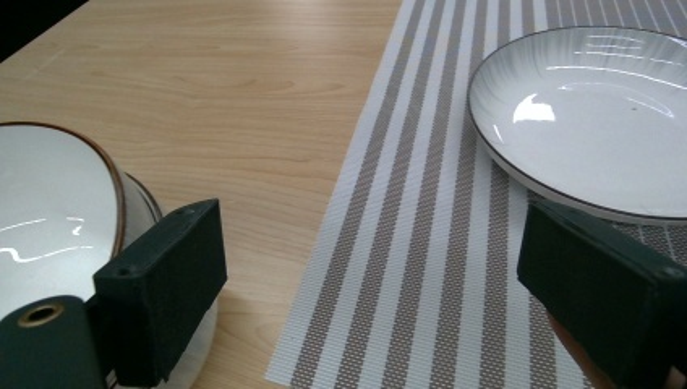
1. Need the closer of the spot at (x=289, y=303) and the plate @ (x=592, y=114) to the camera.
The spot at (x=289, y=303).
2. Estimate the camera's range to the spot at (x=629, y=127). (Unit: cm)
24.5 cm.
3. Camera-to-spot at (x=332, y=149) range, in cm?
28.0 cm.
